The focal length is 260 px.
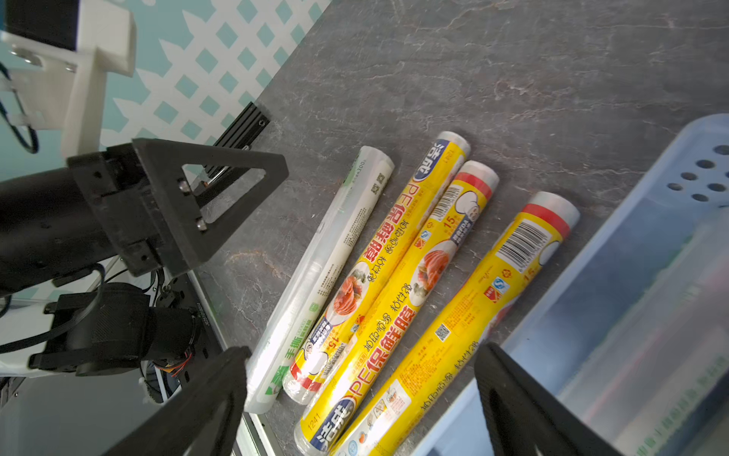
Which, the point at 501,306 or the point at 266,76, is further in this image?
the point at 266,76

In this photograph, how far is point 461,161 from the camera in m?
0.278

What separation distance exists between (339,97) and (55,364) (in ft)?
1.487

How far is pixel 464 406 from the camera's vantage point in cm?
16.3

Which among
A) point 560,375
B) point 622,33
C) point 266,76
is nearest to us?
point 560,375

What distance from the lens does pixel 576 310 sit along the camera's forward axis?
21.7cm

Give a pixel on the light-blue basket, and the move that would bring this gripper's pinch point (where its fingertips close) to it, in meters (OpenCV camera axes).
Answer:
(630, 256), offset (0.228, -0.023, 0.119)

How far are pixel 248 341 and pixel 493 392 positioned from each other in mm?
340

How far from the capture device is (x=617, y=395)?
16.8cm

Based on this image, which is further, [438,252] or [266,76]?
[266,76]

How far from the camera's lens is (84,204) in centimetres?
13.7

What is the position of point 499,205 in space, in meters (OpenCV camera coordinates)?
(0.151, -0.016, 0.273)

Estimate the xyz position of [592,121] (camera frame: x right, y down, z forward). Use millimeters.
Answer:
(241, -95, 262)

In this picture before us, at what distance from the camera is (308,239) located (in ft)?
1.182

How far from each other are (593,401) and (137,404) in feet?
1.821

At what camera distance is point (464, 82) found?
33.9 centimetres

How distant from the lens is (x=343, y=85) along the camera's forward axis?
435 millimetres

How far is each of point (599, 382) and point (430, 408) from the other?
132 mm
